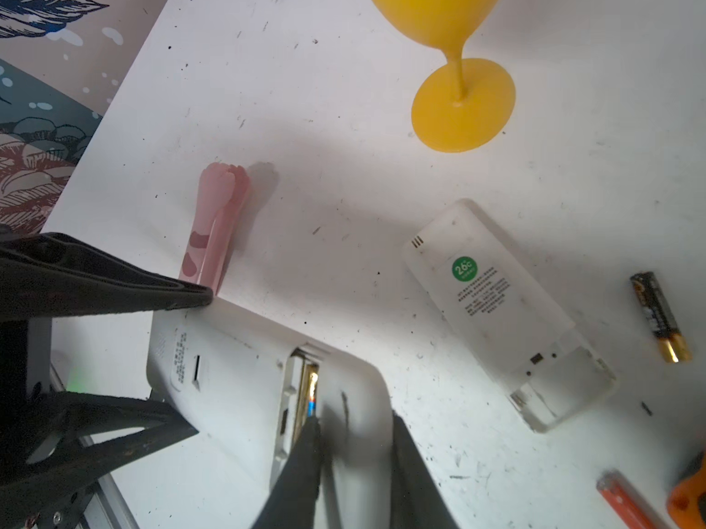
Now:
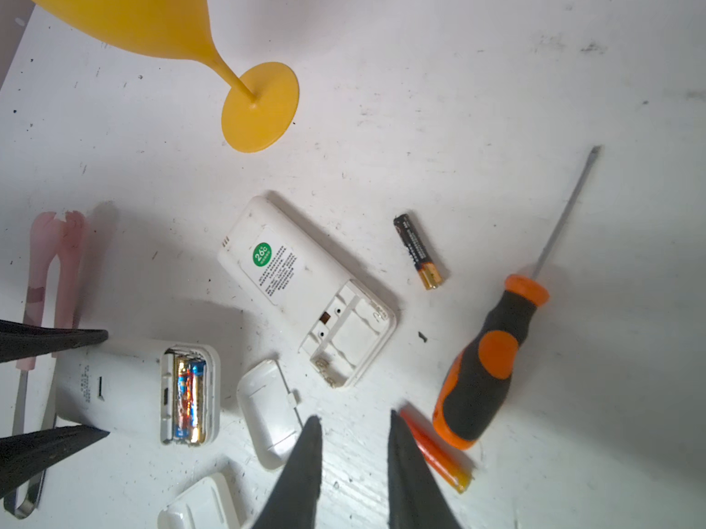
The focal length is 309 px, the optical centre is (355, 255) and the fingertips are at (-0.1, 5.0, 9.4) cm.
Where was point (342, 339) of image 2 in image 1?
[546, 384]
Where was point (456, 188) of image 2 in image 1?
out of view
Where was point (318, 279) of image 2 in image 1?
[536, 316]
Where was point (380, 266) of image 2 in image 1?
[600, 316]
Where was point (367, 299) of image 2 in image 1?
[593, 354]
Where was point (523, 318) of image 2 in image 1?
out of view
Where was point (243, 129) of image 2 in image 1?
[440, 125]
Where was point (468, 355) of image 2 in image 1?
out of view
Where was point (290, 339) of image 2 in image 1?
[485, 366]
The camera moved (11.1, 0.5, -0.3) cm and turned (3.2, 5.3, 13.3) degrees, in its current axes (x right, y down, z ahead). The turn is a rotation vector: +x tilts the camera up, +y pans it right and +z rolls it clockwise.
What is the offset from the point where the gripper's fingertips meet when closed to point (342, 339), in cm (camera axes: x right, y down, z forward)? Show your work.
In image 1: (546, 384)
Lens distortion: small
With the camera's turn undone = (546, 384) rotated by (-3.2, -5.3, -13.3) degrees = (537, 354)
Parallax in x = 537 − 342 = 195 px
Pixels from centre = 537 − 355 = 182 px
Depth = (focal length × move right − pixels from centre × move ahead) / parallax = (309 × 11.1 − 182 × (-0.3)) / 195 = (3429.9 − (-54.6)) / 195 = 3484.5 / 195 = 17.9 cm
Right of the camera ≈ -0.8 cm
Down from the camera ≈ 4.6 cm
Offset = (right, down, depth) − fingertips = (-0.8, 4.6, 17.9) − (-0.1, 5.0, 9.4) = (-0.7, -0.4, 8.5) cm
Between the fingers? no
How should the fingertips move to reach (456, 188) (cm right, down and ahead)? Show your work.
In image 1: out of view, so can't triangulate
Depth by eye ≈ 18.0 cm
Right of the camera ≈ 5.9 cm
Down from the camera ≈ -3.6 cm
Offset = (right, down, depth) − fingertips = (5.9, -3.6, 18.0) − (-0.1, 5.0, 9.4) = (6.0, -8.6, 8.6) cm
Between the fingers? no
